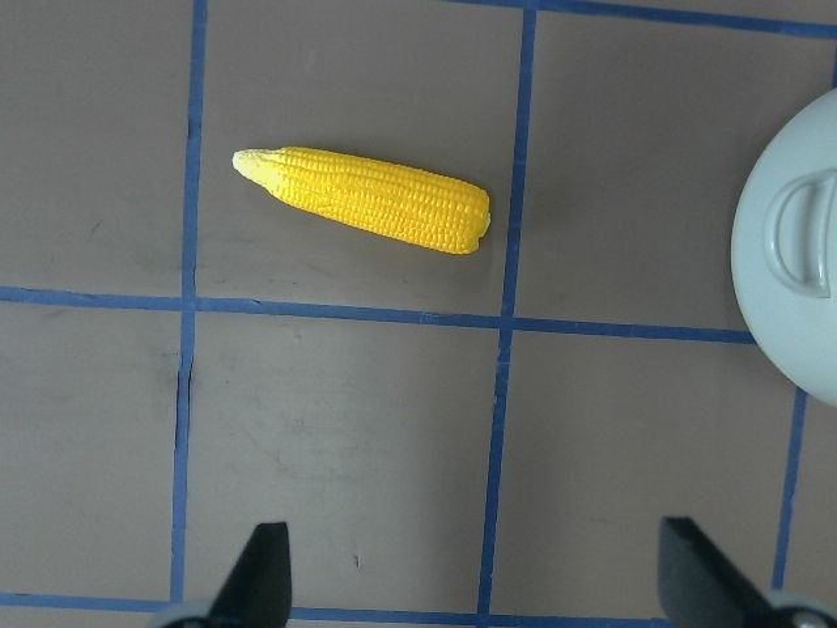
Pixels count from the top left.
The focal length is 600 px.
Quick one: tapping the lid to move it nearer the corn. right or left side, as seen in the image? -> right
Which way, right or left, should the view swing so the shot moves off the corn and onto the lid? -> right
